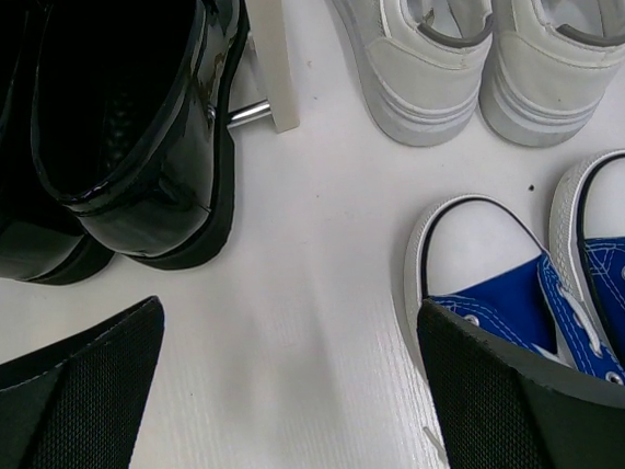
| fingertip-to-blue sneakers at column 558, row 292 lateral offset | right by 140 mm |
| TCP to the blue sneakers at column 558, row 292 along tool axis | 49 mm |
